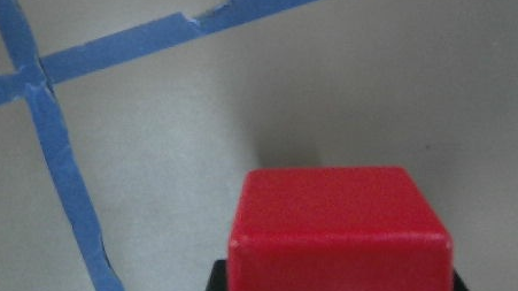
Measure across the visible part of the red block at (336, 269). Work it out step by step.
Physical size ≈ 5.0 cm
Edges: (227, 269), (451, 269)
Apparent size = 451 − 227 = 224 px
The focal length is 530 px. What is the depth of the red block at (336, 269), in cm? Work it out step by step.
Distance from the camera = focal length × physical size / apparent size = 530 × 5.0 / 224 = 11.8 cm
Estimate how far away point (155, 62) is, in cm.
17.8
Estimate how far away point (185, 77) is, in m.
0.179
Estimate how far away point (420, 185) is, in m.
0.186
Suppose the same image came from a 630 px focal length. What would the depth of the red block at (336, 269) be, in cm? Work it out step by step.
Distance from the camera = focal length × physical size / apparent size = 630 × 5.0 / 224 = 14.1 cm
